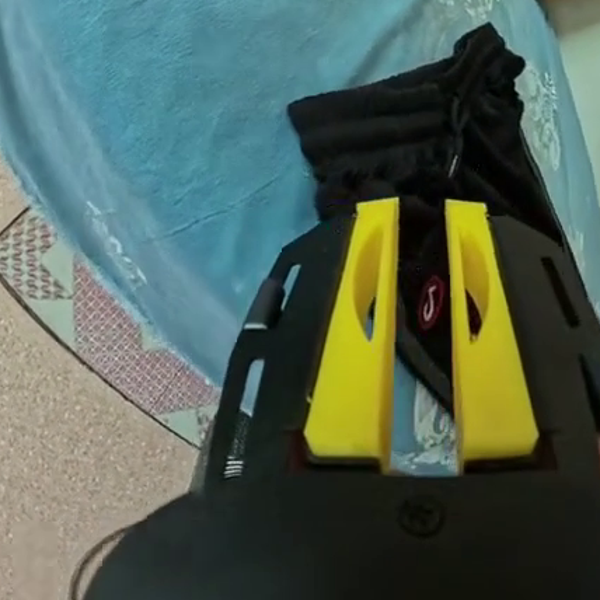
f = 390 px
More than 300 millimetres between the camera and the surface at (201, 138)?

No.

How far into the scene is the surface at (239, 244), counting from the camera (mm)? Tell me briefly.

I'd estimate 254 millimetres.

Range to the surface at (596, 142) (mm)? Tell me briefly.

It's about 906 millimetres away.

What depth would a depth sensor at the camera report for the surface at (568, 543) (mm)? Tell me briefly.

The camera is 42 millimetres from the surface at (568, 543).

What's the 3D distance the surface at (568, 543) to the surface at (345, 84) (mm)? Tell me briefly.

Roughly 320 millimetres in a straight line.

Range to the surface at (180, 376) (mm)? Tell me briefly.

Maybe 848 millimetres.

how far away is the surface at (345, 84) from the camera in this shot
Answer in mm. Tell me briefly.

Looks like 285 millimetres.

